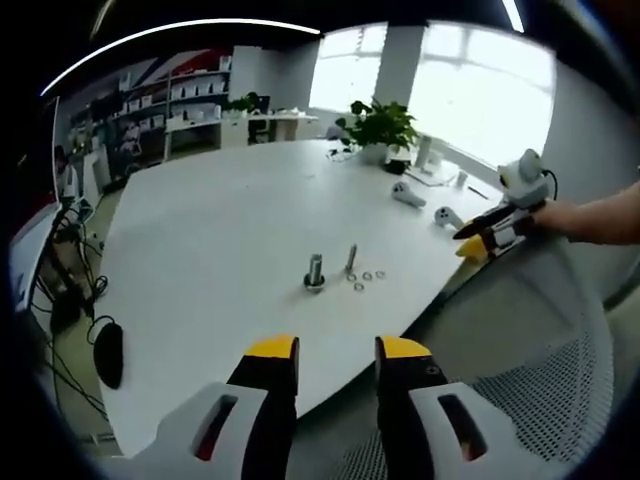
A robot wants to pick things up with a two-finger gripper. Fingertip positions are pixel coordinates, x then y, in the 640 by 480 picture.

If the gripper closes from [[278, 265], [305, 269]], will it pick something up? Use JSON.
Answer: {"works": false, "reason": "misses"}

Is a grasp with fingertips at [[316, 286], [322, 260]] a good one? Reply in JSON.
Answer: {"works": true}

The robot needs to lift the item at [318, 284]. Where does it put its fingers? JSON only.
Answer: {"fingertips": [[304, 269], [326, 275]]}

